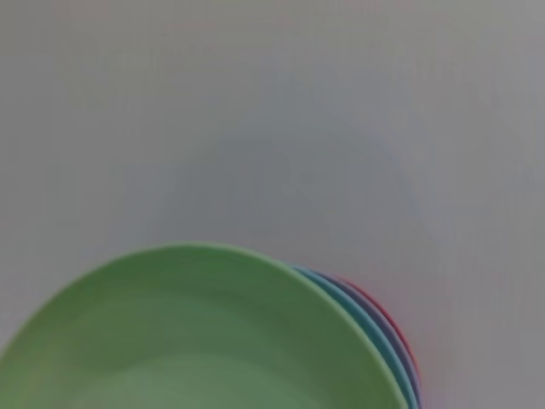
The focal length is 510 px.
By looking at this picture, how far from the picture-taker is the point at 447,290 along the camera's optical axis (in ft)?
1.339

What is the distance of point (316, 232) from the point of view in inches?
16.72

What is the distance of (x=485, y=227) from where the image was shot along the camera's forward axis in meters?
0.408

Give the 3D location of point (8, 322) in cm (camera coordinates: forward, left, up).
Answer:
(44.6, 23.2, -10.0)

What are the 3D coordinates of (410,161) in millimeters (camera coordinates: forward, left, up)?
(420, -107, 36)

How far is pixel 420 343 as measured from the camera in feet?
1.339

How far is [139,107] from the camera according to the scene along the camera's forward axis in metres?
0.450

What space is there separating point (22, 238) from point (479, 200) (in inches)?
15.10

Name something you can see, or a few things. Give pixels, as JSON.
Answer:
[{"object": "green plate", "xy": [197, 333]}]

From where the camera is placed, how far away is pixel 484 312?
0.403 m

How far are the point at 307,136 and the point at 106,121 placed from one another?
0.176 m

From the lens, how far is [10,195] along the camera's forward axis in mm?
453

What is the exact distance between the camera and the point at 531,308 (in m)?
0.399

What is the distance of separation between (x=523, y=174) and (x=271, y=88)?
214 mm

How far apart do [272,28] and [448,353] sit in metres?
0.302
